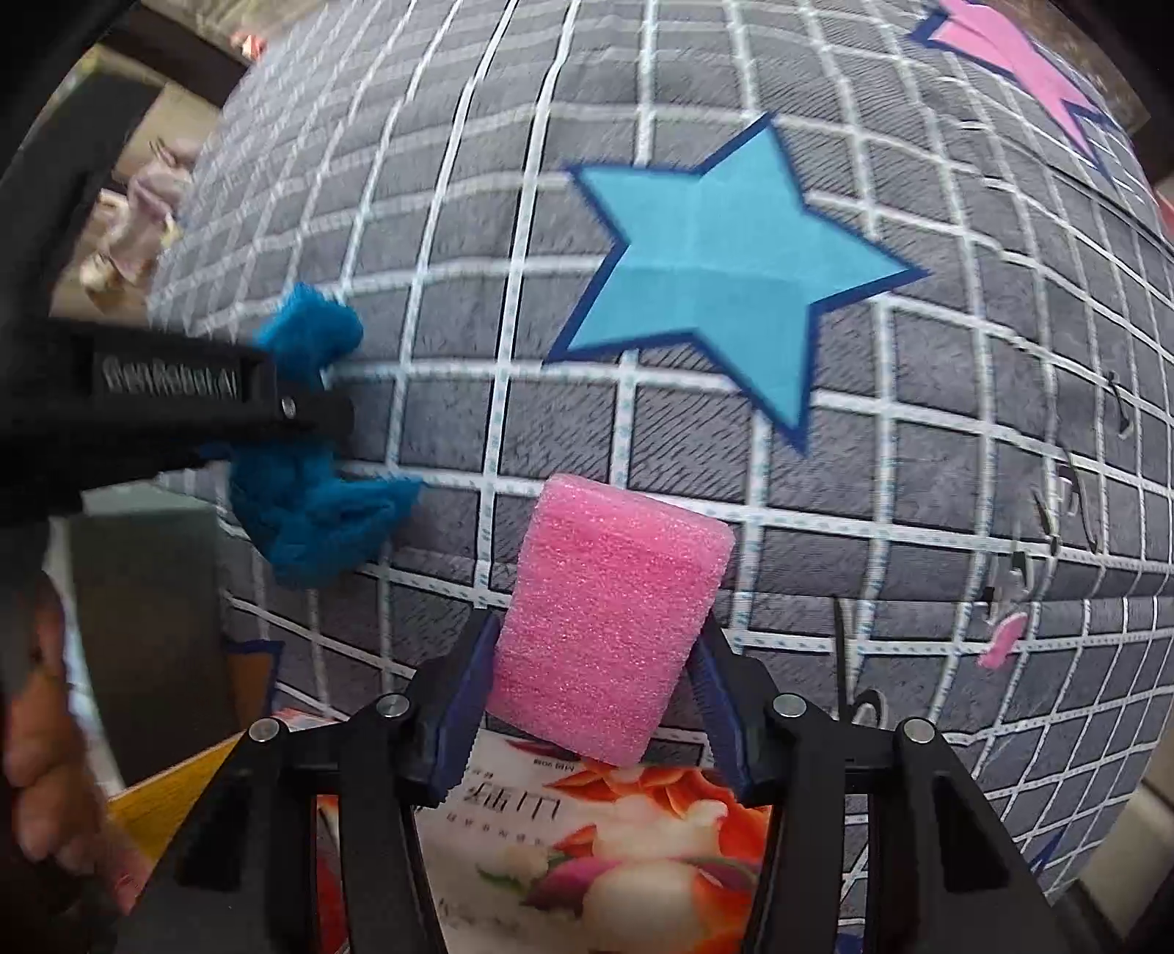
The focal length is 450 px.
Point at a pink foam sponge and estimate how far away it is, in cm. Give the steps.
Pixel: (617, 571)
Edges: (514, 590), (689, 651)
Size in the image = sqrt((689 - 514)^2 + (651 - 590)^2) = 185 px
Physical size ≈ 4.4 cm
Depth = focal length * physical size / size in the image = 450 * 4.4 / 185 = 10.7 cm
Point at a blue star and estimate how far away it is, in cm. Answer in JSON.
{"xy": [719, 260], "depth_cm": 12.6}
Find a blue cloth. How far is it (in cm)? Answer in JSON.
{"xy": [315, 525], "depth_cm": 12.3}
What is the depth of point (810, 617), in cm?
12.4
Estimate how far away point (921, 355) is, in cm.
11.3
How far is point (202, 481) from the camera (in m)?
0.17
